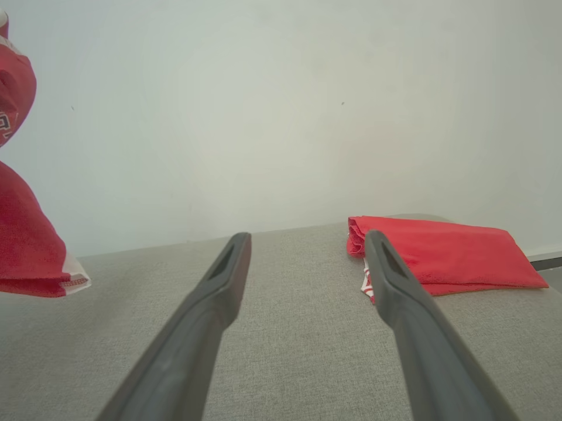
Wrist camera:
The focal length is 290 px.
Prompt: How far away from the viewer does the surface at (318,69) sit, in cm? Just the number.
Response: 57.9

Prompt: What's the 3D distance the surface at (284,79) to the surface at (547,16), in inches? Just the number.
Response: 23.1

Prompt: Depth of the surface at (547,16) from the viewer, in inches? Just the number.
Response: 20.6

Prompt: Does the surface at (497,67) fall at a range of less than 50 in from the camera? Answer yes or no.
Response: Yes.

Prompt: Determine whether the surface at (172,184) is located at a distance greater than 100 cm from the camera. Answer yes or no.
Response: No.

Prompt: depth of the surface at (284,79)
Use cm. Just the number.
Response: 58.6

